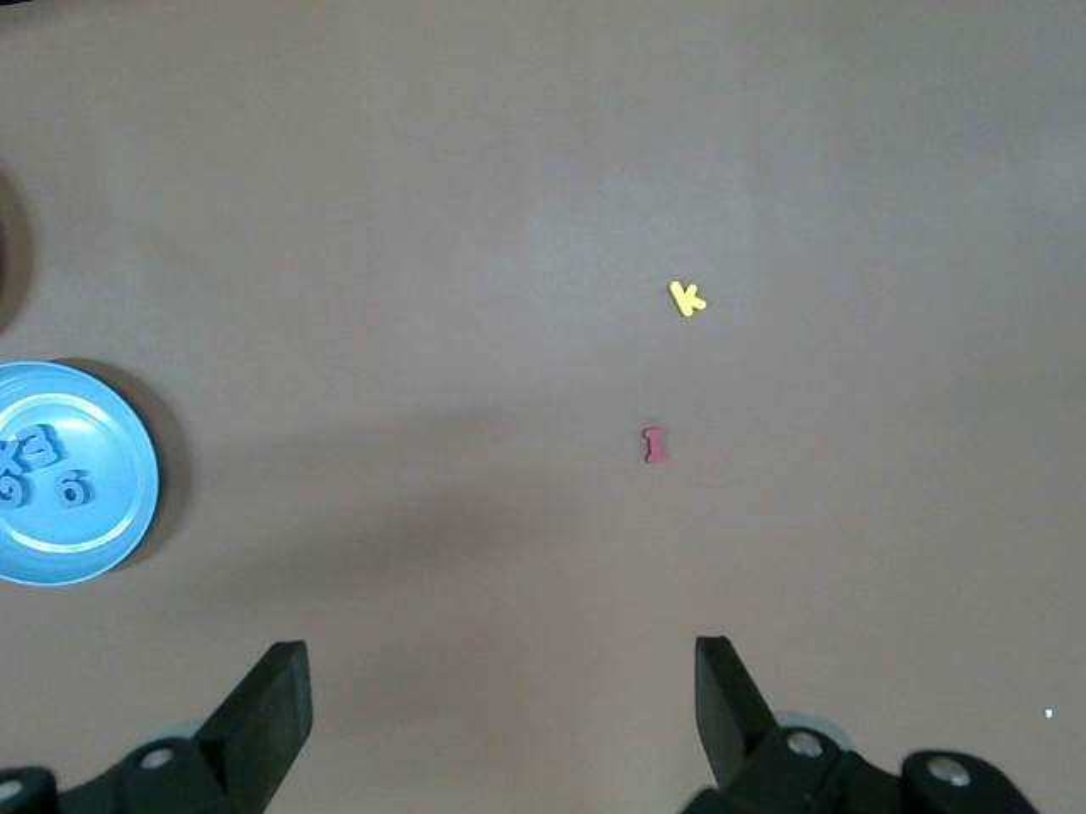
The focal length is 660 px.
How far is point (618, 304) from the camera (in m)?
0.59
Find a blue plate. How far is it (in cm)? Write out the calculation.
Position in the image: (77, 453)
Endpoints: (79, 372), (79, 580)
Span in pixels = 580 - 372 = 208 px
Real span ≈ 18.6 cm
Distance from the camera = focal length * real span / span in pixels = 660 * 18.6 / 208 = 59.0 cm
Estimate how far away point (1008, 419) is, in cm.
61.3
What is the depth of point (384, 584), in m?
0.61
